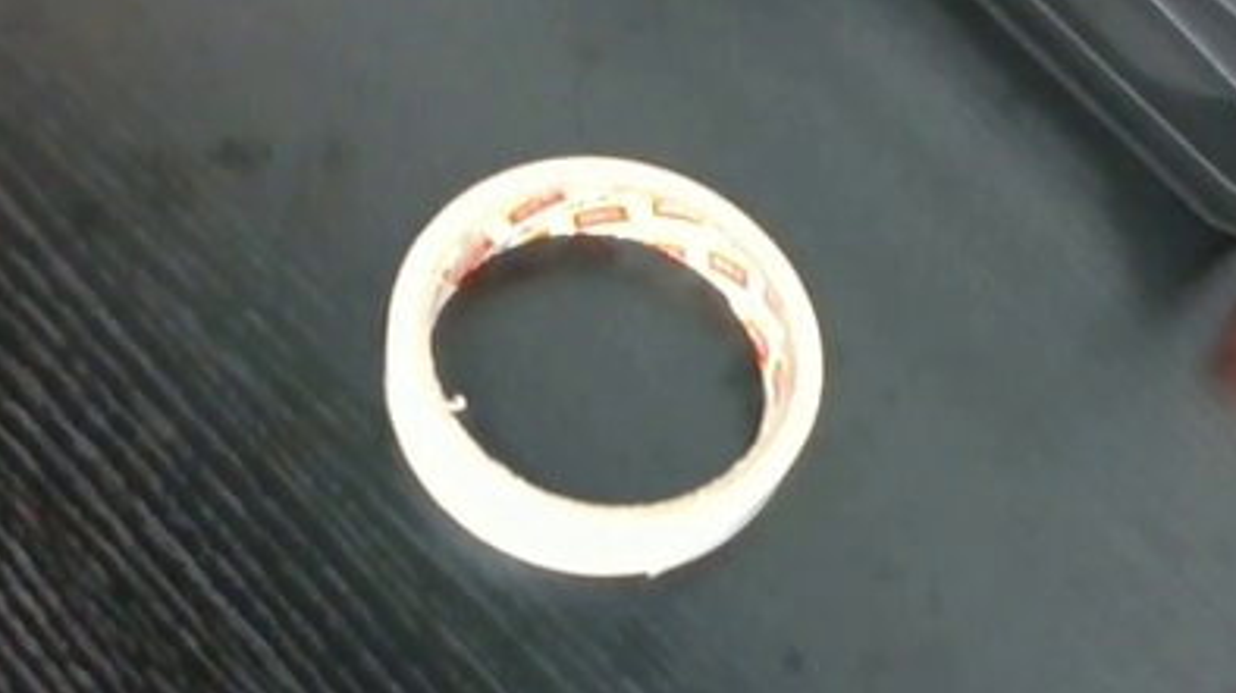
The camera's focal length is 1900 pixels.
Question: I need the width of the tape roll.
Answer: 9.2 cm

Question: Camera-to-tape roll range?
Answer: 42.1 cm

